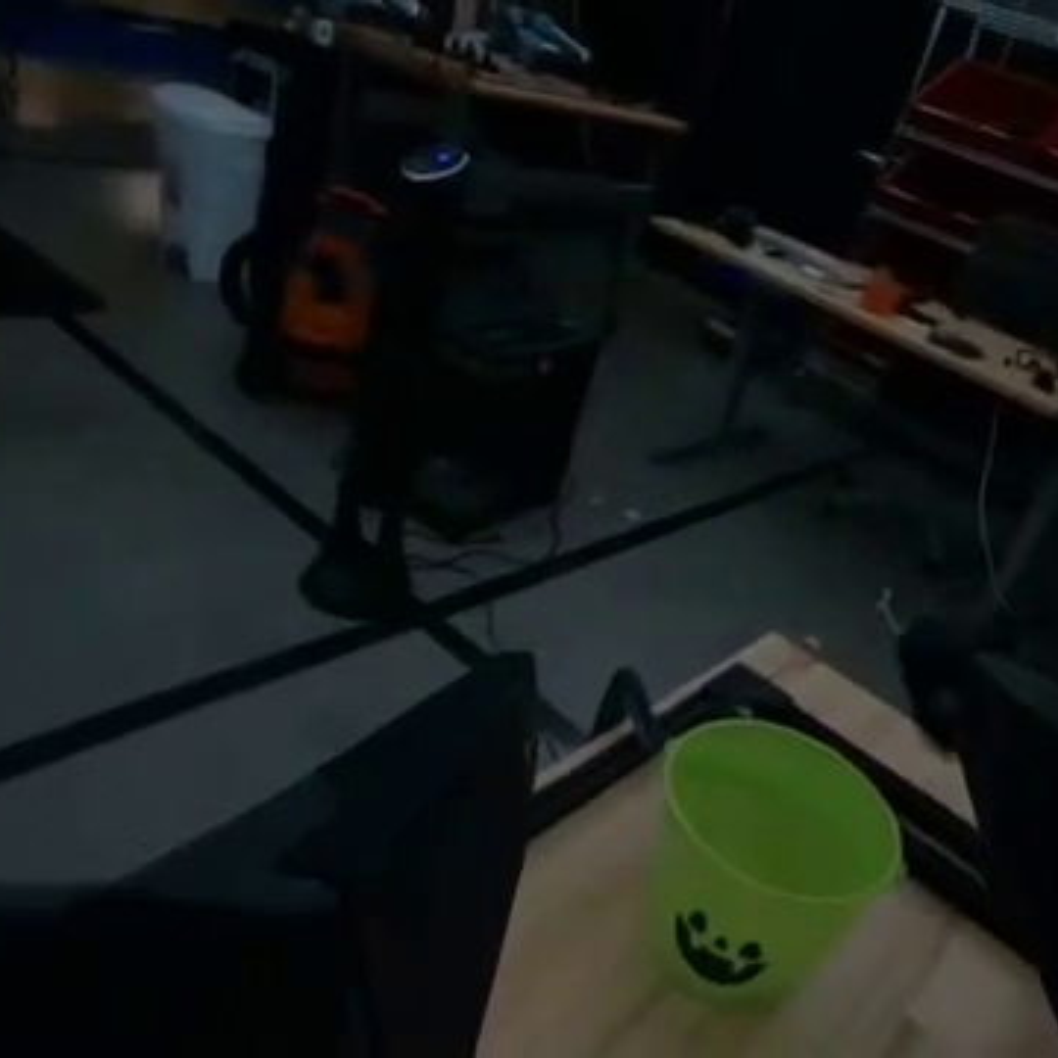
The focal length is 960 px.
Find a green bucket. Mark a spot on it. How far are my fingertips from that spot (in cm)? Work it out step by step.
Where the fingertips would meet: pixel (758, 703), depth ≈ 11.0 cm
Green bucket: pixel (777, 847), depth ≈ 62.2 cm
Ahead = object depth - fingertip depth = 62.2 - 11.0 = 51.2 cm
Right of the fingertips ≈ 6.0 cm
Down from the fingertips ≈ 18.4 cm
Straight-line distance = √(ahead² + right² + down²) = √(51.2² + 6.0² + 18.4²) = 54.7 cm
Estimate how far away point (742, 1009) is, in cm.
57.0
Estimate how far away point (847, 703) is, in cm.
89.0
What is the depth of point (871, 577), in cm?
318.0
